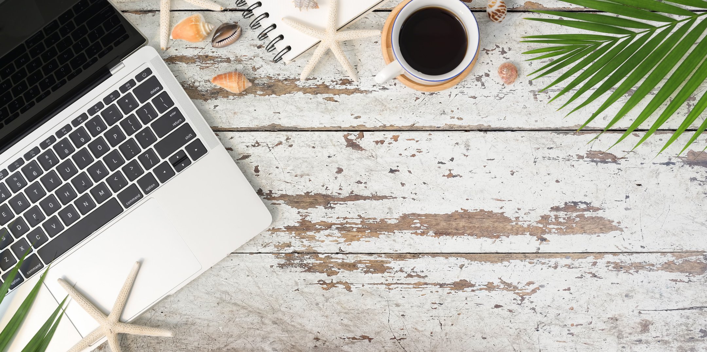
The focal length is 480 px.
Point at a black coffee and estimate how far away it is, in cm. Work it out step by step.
Pixel: (432, 41)
Edge pixels: (405, 20), (461, 62)
Size in the image = √((461 − 405)² + (62 − 20)²) = 70 px
Actual size ≈ 6.7 cm
Distance = focal length × actual size / size in the image = 480 × 6.7 / 70 = 45.9 cm
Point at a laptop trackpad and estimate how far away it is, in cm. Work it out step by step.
Pixel: (118, 261)
Edge pixels: (58, 300), (179, 236)
Size in the image = √((179 − 58)² + (300 − 236)²) = 137 px
Actual size ≈ 13.3 cm
Distance = focal length × actual size / size in the image = 480 × 13.3 / 137 = 46.6 cm
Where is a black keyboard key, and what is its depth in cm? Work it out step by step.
Pixel: (80, 230)
Edge pixels: (41, 257), (119, 203)
Size in the image = √((119 − 41)² + (257 − 203)²) = 95 px
Actual size ≈ 9.1 cm
Distance = focal length × actual size / size in the image = 480 × 9.1 / 95 = 46.0 cm
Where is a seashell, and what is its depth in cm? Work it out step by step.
Pixel: (191, 29)
Edge pixels: (170, 35), (213, 25)
Size in the image = √((213 − 170)² + (35 − 25)²) = 44 px
Actual size ≈ 4.5 cm
Distance = focal length × actual size / size in the image = 480 × 4.5 / 44 = 49.1 cm
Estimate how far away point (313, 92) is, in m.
0.500
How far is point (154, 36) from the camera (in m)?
0.495
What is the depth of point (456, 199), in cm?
50.2
